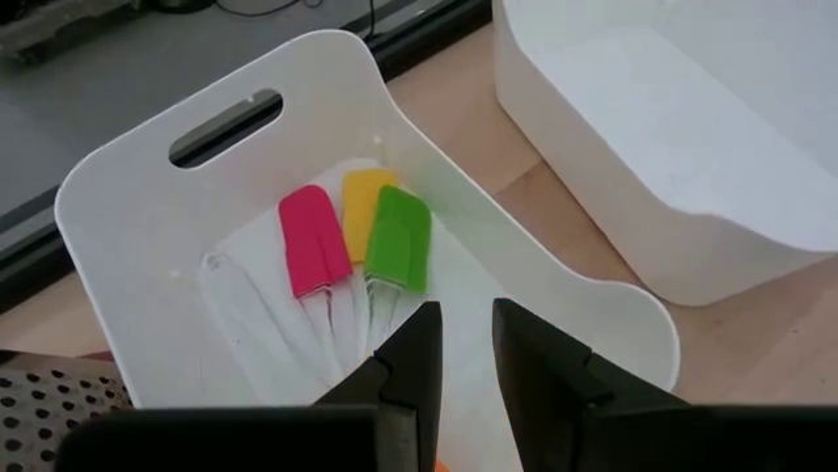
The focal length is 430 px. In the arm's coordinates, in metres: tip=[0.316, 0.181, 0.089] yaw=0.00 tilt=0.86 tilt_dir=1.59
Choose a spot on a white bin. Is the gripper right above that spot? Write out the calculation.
White bin: pixel (132, 197)
Going straight down, the gripper lands at: (452, 383)
Gap right in the image ≈ -0.133 m
Gap up in the image ≈ 0.065 m
Image right, in the arm's axes = (cos(yaw), sin(yaw)) = (cos(0.00), sin(0.00)) = (1.000, 0.000)
Image up, in the arm's axes = (-sin(yaw), cos(yaw)) = (0.000, 1.000)
Move = gap right · image right + gap up · image up = -0.133 · (1.000, 0.000) + 0.065 · (0.000, 1.000) = (-0.133, 0.065) m
New position = tip + move = (0.316, 0.181) + (-0.133, 0.065) = (0.183, 0.246) m
Distance to move = √((-0.133)² + 0.065²) = 0.148 m
Lined up (within 0.02 m)? 0.148 ≥ 0.02, so no
